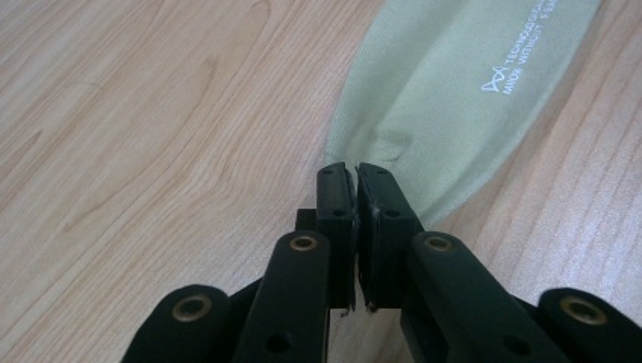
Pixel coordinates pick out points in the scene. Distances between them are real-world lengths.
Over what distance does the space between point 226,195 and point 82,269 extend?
0.065m

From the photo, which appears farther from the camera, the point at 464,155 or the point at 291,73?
the point at 291,73

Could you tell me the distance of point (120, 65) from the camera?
174mm

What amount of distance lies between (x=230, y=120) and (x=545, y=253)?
12.5 cm

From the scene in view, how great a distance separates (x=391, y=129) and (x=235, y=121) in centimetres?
7.0

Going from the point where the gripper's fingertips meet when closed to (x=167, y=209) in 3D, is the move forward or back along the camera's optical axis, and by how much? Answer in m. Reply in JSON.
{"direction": "forward", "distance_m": 0.018}

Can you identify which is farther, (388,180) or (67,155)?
(67,155)

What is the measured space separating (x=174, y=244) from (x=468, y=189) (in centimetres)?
10.5

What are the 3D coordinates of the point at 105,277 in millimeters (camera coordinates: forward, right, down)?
(126, -83, 37)

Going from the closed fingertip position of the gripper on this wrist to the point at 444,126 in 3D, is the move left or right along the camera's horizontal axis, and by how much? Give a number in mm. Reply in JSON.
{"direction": "right", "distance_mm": 29}

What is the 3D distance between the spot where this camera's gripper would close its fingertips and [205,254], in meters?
0.056

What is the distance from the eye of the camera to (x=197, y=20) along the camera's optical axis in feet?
0.574

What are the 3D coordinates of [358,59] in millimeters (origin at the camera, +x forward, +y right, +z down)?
(124, 14, -46)

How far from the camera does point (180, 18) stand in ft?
0.586

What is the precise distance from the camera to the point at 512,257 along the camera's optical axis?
98mm

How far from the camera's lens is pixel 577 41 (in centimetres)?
11.9

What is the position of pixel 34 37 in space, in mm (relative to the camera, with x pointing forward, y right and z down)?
(206, -181, -92)

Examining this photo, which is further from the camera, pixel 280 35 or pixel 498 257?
pixel 280 35

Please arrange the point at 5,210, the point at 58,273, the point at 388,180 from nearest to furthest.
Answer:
the point at 388,180
the point at 58,273
the point at 5,210

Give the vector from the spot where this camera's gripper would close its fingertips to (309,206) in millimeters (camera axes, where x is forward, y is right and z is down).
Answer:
(1, -14, 1)

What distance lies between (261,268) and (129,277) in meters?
0.053

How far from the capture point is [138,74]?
168 millimetres

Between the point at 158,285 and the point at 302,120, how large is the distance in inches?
3.26

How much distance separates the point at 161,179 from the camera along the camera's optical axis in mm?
138

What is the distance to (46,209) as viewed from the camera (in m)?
0.146

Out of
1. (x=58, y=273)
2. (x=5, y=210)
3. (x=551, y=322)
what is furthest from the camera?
(x=5, y=210)

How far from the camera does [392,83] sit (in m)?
0.116
